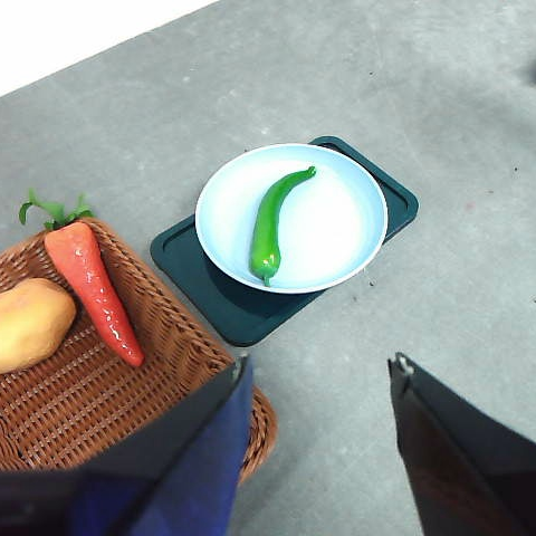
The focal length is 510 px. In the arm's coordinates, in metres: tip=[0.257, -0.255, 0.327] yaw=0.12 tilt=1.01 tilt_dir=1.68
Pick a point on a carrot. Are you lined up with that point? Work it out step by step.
Carrot: pixel (73, 246)
Going straight down, the gripper lands: below the image
Gap right in the image ~ -0.215 m
Gap up in the image ~ 0.226 m
Image right, in the arm's axes = (cos(yaw), sin(yaw)) = (cos(0.12), sin(0.12)) = (0.993, 0.120)
Image up, in the arm's axes = (-sin(yaw), cos(yaw)) = (-0.120, 0.993)
Move = gap right * image right + gap up * image up = -0.215 * (0.993, 0.120) + 0.226 * (-0.120, 0.993) = (-0.241, 0.199) m
Goal = tip + move = (0.257, -0.255) + (-0.241, 0.199) = (0.016, -0.056) m
Length of the move = sqrt((-0.241)**2 + 0.199**2) = 0.313 m
Lined up (within 0.02 m)? 0.313 >= 0.02, so no
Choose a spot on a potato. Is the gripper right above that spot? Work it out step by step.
Potato: pixel (20, 326)
Going straight down, the gripper lands: below the image
Gap right in the image ~ -0.240 m
Gap up in the image ~ 0.153 m
Image right, in the arm's axes = (cos(yaw), sin(yaw)) = (cos(0.12), sin(0.12)) = (0.993, 0.120)
Image up, in the arm's axes = (-sin(yaw), cos(yaw)) = (-0.120, 0.993)
Move = gap right * image right + gap up * image up = -0.240 * (0.993, 0.120) + 0.153 * (-0.120, 0.993) = (-0.257, 0.123) m
Goal = tip + move = (0.257, -0.255) + (-0.257, 0.123) = (0.000, -0.132) m
Length of the move = sqrt((-0.257)**2 + 0.123**2) = 0.285 m
Lined up (within 0.02 m)? 0.285 >= 0.02, so no
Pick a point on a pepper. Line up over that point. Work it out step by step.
Pepper: pixel (264, 246)
Going straight down, the gripper lands: below the image
Gap right in the image ~ -0.055 m
Gap up in the image ~ 0.267 m
Image right, in the arm's axes = (cos(yaw), sin(yaw)) = (cos(0.12), sin(0.12)) = (0.993, 0.120)
Image up, in the arm's axes = (-sin(yaw), cos(yaw)) = (-0.120, 0.993)
Move = gap right * image right + gap up * image up = -0.055 * (0.993, 0.120) + 0.267 * (-0.120, 0.993) = (-0.087, 0.259) m
Goal = tip + move = (0.257, -0.255) + (-0.087, 0.259) = (0.170, 0.004) m
Length of the move = sqrt((-0.087)**2 + 0.259**2) = 0.273 m
Lined up already (within 0.02 m)? 0.273 >= 0.02, so no
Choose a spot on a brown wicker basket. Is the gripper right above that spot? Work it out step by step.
Brown wicker basket: pixel (53, 413)
Going straight down, the gripper lands: below the image
Gap right in the image ~ -0.222 m
Gap up in the image ~ 0.103 m
Image right, in the arm's axes = (cos(yaw), sin(yaw)) = (cos(0.12), sin(0.12)) = (0.993, 0.120)
Image up, in the arm's axes = (-sin(yaw), cos(yaw)) = (-0.120, 0.993)
Move = gap right * image right + gap up * image up = -0.222 * (0.993, 0.120) + 0.103 * (-0.120, 0.993) = (-0.233, 0.076) m
Goal = tip + move = (0.257, -0.255) + (-0.233, 0.076) = (0.024, -0.179) m
Length of the move = sqrt((-0.233)**2 + 0.076**2) = 0.245 m
Lined up (within 0.02 m)? 0.245 >= 0.02, so no
